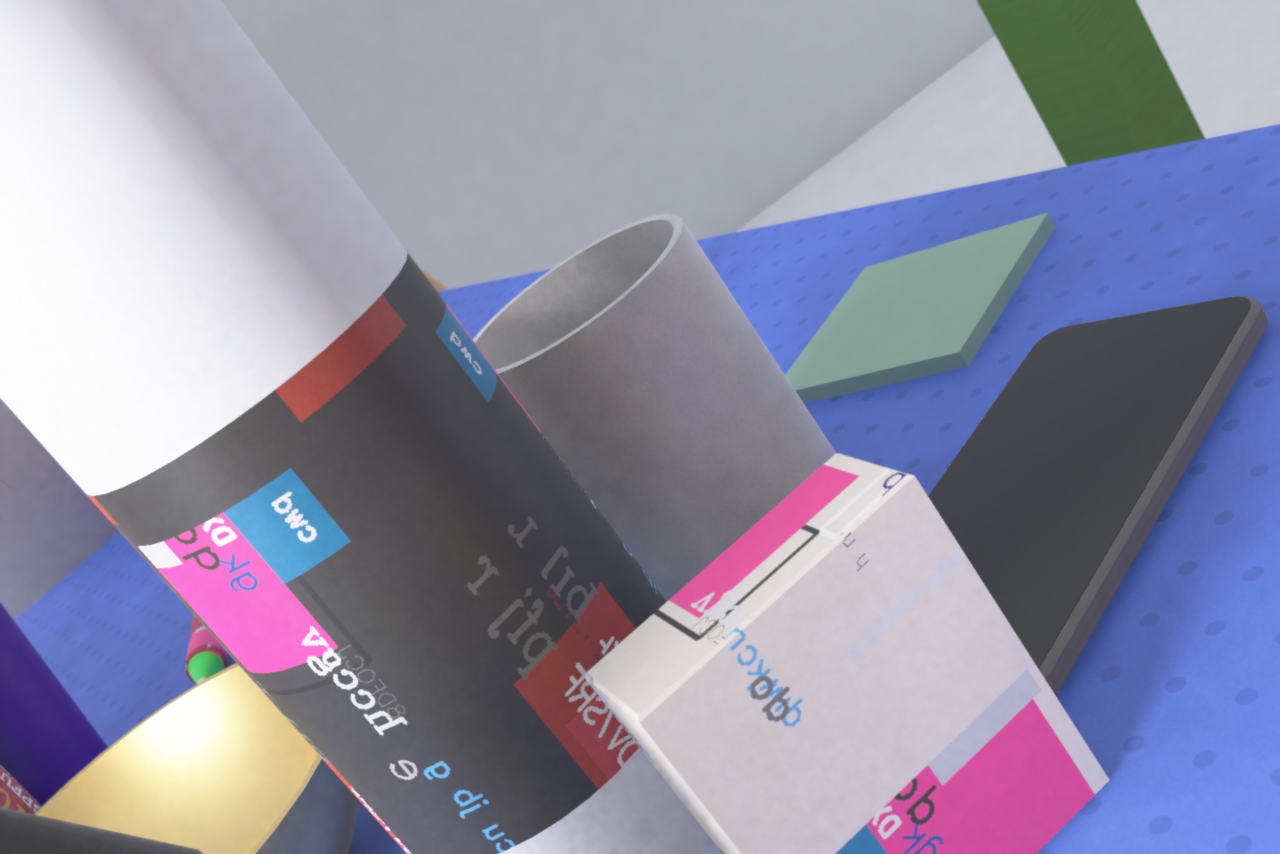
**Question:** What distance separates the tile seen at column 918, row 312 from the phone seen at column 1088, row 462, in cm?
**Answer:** Best guess: 15.6 cm.

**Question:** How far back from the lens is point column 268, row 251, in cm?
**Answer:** 29.4 cm from the camera.

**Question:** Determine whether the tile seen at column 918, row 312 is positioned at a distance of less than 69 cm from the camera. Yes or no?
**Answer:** yes

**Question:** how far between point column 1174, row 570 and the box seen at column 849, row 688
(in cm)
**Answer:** About 11.1 cm apart.

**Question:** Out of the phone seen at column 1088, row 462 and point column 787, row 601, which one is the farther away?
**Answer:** Looks like the phone seen at column 1088, row 462.

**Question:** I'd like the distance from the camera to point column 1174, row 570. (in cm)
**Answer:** About 34.6 cm.

